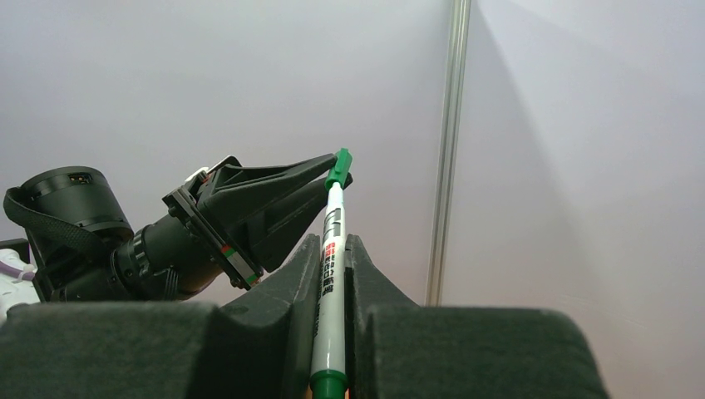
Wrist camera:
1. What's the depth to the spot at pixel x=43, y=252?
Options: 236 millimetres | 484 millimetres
236 millimetres
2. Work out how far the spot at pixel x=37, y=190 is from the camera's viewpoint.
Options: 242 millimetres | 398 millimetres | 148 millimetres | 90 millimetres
242 millimetres
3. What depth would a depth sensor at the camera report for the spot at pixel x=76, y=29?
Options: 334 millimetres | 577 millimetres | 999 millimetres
577 millimetres
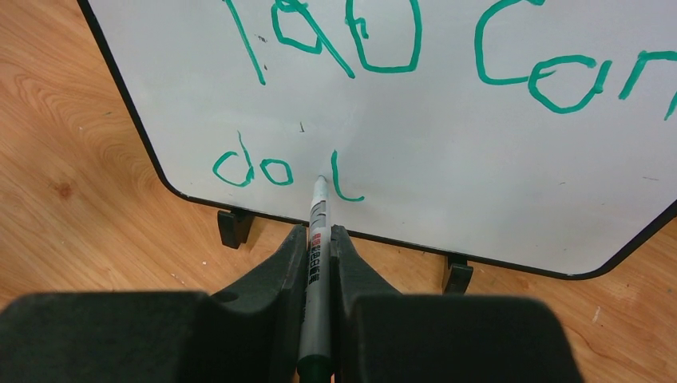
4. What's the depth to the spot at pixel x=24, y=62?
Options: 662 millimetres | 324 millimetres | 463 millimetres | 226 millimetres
324 millimetres
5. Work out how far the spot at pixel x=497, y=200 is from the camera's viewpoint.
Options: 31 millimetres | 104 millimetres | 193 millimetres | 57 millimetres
193 millimetres
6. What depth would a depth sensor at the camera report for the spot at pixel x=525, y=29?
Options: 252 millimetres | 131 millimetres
131 millimetres
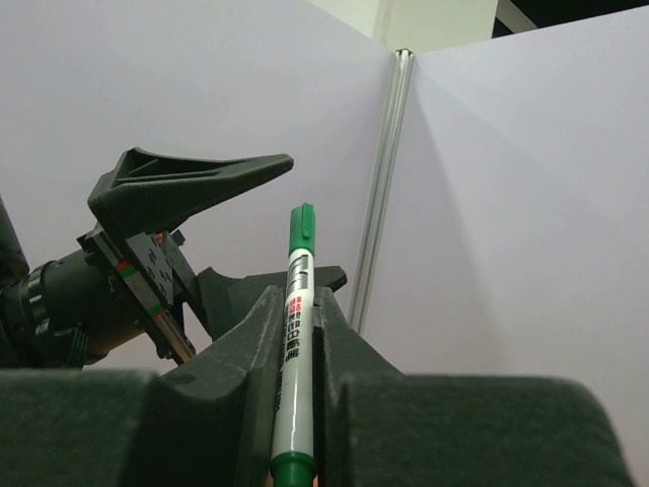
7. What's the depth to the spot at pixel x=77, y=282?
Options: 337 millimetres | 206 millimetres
206 millimetres
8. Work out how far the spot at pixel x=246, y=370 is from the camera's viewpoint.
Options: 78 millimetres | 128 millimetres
78 millimetres
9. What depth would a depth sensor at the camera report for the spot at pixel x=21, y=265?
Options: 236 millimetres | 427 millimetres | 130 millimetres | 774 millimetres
236 millimetres
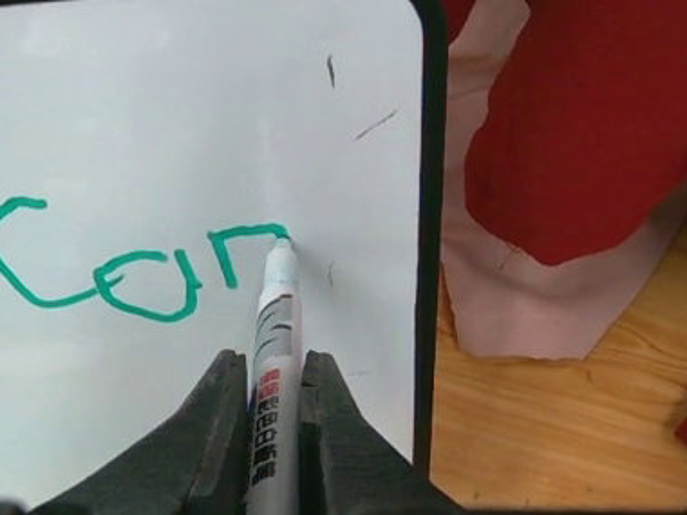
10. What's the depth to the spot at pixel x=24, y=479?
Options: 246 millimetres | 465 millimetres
246 millimetres
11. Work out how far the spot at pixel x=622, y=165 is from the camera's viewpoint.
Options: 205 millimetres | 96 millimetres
205 millimetres
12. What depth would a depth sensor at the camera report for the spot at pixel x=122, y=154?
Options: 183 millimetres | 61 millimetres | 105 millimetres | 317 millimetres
183 millimetres
